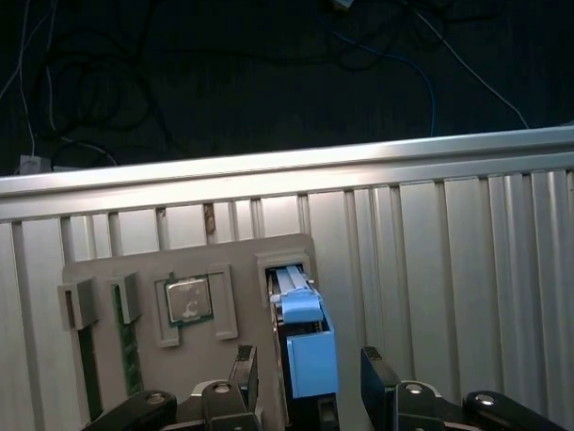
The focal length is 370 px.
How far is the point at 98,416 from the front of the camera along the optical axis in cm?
29.5

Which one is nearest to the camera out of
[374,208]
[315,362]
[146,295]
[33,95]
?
[315,362]

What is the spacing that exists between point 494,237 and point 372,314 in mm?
128

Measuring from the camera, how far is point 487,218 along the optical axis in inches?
12.84

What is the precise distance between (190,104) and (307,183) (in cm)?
93.6

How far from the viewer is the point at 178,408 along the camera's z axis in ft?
0.340

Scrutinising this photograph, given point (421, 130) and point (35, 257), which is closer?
point (35, 257)

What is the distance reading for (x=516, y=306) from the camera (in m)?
0.328

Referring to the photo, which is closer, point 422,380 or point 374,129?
point 422,380

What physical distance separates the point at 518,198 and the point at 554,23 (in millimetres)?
1241

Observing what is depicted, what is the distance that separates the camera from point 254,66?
1.149m

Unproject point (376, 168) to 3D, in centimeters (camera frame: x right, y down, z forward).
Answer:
(7.7, -4.0, 32.1)

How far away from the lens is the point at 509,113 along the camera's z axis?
1190 mm

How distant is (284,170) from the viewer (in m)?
0.318

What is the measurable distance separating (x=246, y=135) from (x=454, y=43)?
728 mm

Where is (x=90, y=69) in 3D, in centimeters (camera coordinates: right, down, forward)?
(-60.3, -45.0, 113.4)

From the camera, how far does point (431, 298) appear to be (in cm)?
32.5

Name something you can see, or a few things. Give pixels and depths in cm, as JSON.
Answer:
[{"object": "grey holder", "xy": [231, 259], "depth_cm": 30.8}, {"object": "ribbed metal table", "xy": [455, 268], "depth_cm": 32.5}, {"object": "processor chip", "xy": [188, 298], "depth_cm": 29.8}, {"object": "disk", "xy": [301, 308], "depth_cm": 15.3}]
